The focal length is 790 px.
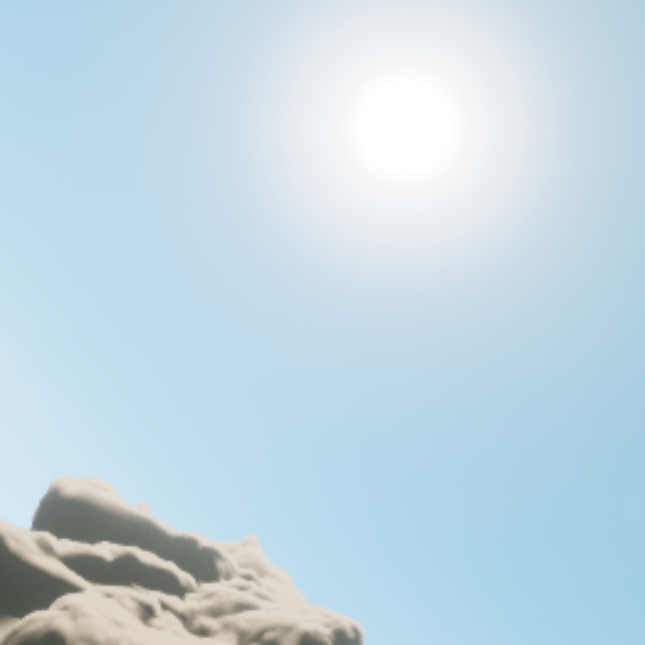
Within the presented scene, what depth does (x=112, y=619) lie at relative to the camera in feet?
152

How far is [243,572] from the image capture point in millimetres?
66394

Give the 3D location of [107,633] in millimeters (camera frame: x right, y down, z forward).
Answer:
(-11758, 17021, 44434)

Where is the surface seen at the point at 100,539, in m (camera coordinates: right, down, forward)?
(-17.65, 17.21, 64.27)

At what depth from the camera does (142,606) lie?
168 feet

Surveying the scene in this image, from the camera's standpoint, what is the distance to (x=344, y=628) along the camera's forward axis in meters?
56.0

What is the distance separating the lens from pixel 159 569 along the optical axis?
57806 mm

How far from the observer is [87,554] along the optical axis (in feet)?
176

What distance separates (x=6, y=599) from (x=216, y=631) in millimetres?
13239

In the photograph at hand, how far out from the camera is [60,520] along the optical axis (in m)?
66.9

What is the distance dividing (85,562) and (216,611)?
938cm

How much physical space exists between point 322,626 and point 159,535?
1851 cm

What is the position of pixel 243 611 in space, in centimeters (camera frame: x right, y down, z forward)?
(-536, 1973, 5510)

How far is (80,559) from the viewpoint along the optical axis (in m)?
53.1

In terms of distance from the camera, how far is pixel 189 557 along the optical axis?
211ft
